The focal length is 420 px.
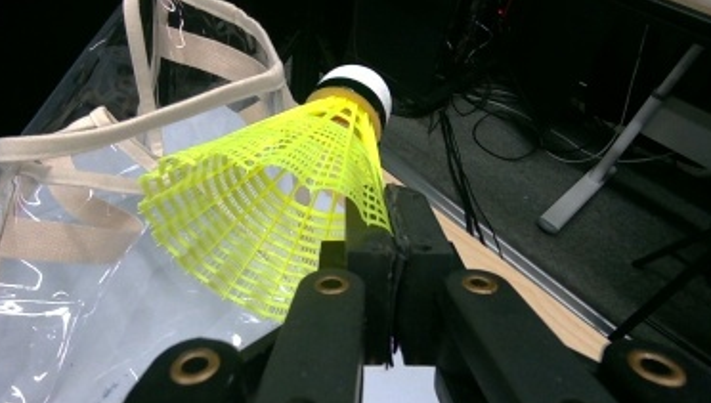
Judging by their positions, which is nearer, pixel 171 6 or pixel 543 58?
pixel 171 6

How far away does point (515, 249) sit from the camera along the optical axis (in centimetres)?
128.8

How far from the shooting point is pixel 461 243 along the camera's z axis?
17.73 inches

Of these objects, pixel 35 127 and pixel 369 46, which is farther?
pixel 369 46

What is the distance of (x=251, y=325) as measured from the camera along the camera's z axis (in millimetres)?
332

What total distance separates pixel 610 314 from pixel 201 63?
1263mm

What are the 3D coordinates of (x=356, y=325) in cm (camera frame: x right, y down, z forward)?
(0.0, 1.8, 6.1)

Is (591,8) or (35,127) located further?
(591,8)

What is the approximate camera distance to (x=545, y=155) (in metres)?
1.632

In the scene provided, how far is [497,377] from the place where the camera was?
53 mm

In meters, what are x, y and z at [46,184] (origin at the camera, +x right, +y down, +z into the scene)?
(-0.196, -0.011, 0.257)

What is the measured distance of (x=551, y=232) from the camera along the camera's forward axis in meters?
1.355

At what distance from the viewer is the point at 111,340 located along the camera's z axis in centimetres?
30.8

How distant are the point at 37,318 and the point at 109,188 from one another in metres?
0.123

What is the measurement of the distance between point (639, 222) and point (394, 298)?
5.502 feet

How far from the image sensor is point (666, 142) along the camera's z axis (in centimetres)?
132.8

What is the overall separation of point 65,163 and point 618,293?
138.9 centimetres
